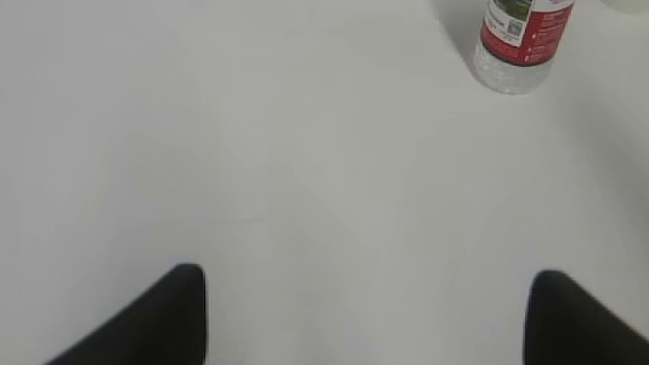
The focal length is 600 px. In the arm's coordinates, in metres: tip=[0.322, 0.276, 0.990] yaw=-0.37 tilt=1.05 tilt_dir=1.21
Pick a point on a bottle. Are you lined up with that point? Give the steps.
Bottle: pixel (535, 5)
Spot straight below the gripper: below the picture
Error right in the picture: about 0.111 m
Error up in the picture: about 0.282 m
Picture right, in the arm's axes = (cos(yaw), sin(yaw)) = (cos(-0.37), sin(-0.37)) = (0.932, -0.362)
Picture up, in the arm's axes = (-sin(yaw), cos(yaw)) = (0.362, 0.932)
Move = error right * picture right + error up * picture up = 0.111 * (0.932, -0.362) + 0.282 * (0.362, 0.932) = (0.206, 0.223) m
New position = tip + move = (0.322, 0.276) + (0.206, 0.223) = (0.528, 0.499) m
Distance to move = sqrt(0.206^2 + 0.223^2) = 0.304 m
Lined up (within 0.02 m)? 0.304 >= 0.02, so no
